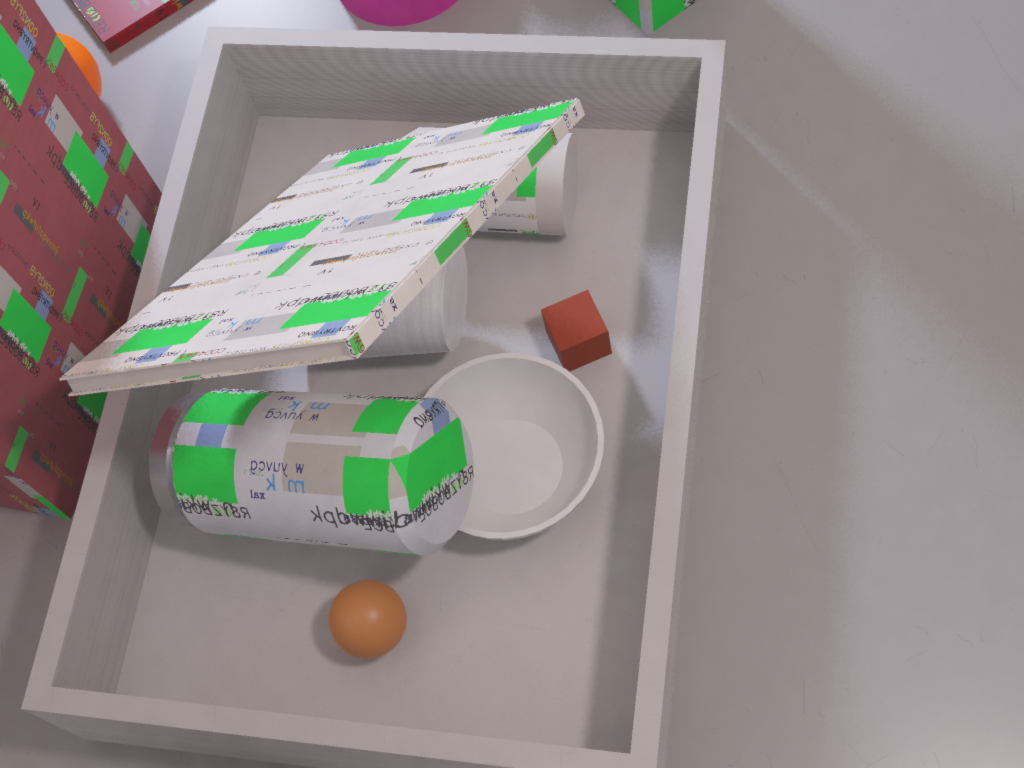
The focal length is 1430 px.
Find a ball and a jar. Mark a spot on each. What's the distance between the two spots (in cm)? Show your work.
Ball: at (367, 619), depth: about 70.9 cm
Jar: at (315, 468), depth: about 67.4 cm
Difference across the image: about 8.0 cm
Depth difference = 70.9 - 67.4 = 3.5 cm
Total distance = sqrt(difference across the image^2 + depth difference^2) = sqrt(8.0^2 + 3.5^2) = 8.7 cm
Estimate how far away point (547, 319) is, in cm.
77.6
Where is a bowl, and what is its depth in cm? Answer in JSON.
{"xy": [523, 441], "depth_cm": 77.5}
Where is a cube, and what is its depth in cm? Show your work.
Location: (576, 331)
Edge pixels: (564, 300), (590, 362)
Size in pixels = sqrt((590 - 564)^2 + (362 - 300)^2) = 67 px
Actual size: about 3.7 cm
Depth = focal length * actual size / size in pixels = 1430 * 3.7 / 67 = 79.0 cm
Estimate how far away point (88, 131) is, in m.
0.759
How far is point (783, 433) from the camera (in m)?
0.764
